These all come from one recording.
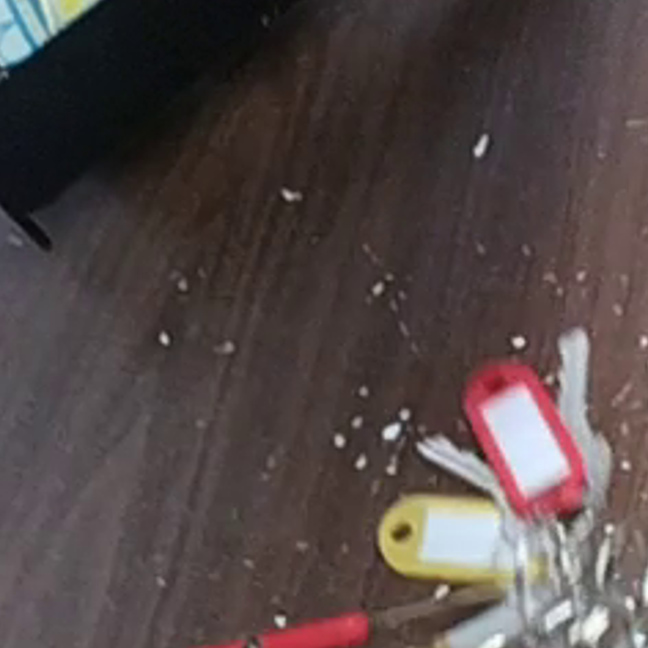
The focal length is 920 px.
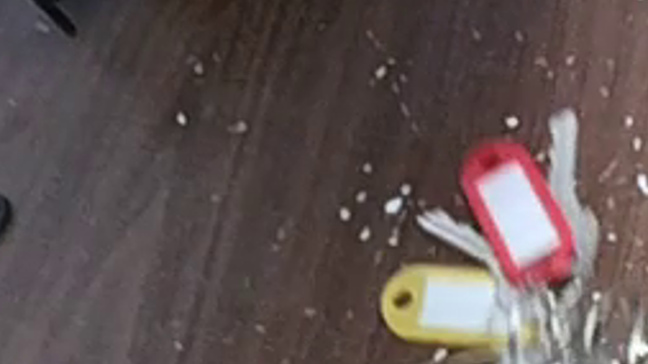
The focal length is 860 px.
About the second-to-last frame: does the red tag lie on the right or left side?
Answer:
Right.
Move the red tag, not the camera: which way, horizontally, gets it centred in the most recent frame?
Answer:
Left.
